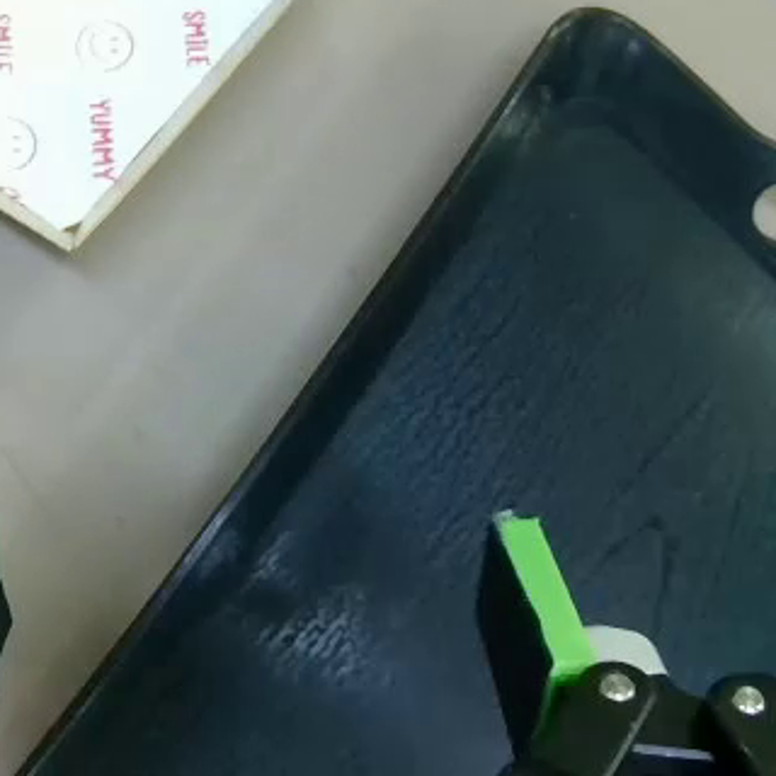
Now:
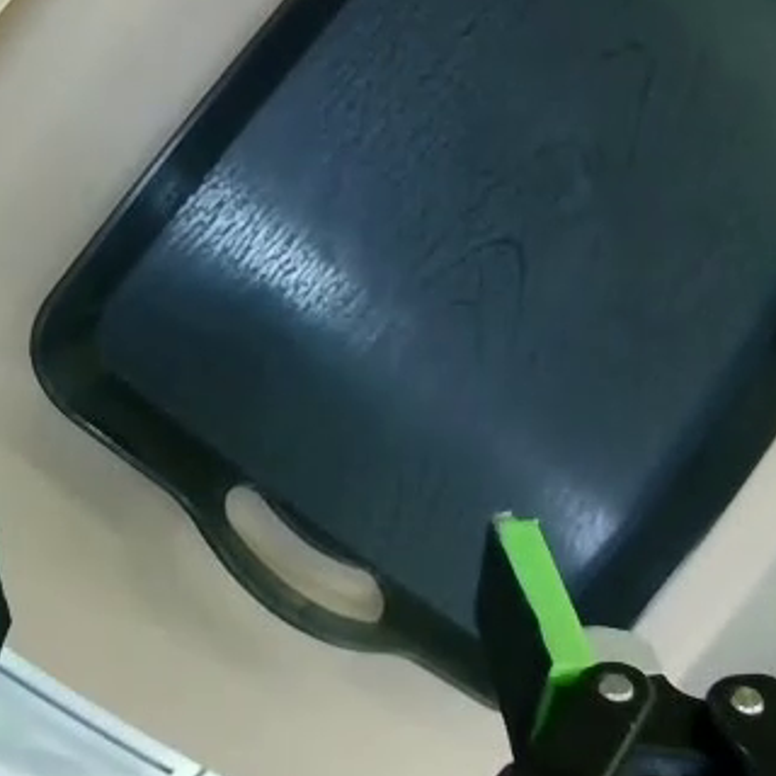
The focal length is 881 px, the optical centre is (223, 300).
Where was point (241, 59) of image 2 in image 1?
[120, 646]
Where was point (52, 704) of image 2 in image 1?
out of view
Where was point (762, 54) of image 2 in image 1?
out of view
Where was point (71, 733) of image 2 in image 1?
out of view
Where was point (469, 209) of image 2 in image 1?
[436, 772]
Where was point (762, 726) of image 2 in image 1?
on the gripper
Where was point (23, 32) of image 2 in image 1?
out of view
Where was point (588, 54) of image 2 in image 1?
[591, 546]
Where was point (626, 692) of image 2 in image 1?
on the gripper
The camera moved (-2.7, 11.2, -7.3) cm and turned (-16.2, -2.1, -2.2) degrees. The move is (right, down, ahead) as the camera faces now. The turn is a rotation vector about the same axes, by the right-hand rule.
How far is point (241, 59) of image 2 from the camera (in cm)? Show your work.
In image 1: (120, 646)
Lens distortion: too large to triangulate
Depth by eye ~ 30.9 cm
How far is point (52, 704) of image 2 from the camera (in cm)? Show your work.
In image 1: out of view, so can't triangulate
Depth by eye ~ 46.7 cm
